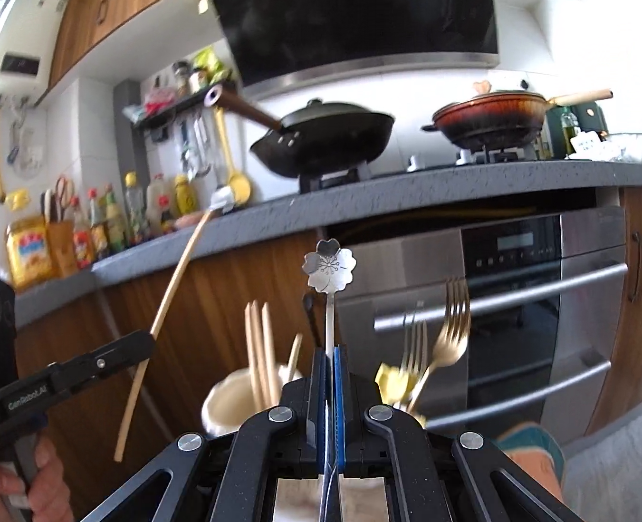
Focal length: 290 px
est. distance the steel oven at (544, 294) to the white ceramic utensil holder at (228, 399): 43 cm
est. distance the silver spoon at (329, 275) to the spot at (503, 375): 47 cm
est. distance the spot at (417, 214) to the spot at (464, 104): 33 cm
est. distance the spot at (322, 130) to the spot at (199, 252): 33 cm
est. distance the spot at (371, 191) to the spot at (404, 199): 4 cm
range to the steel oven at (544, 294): 34 cm
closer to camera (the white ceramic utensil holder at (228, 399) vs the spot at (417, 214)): The white ceramic utensil holder at (228, 399)
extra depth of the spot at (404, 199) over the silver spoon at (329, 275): 21 cm
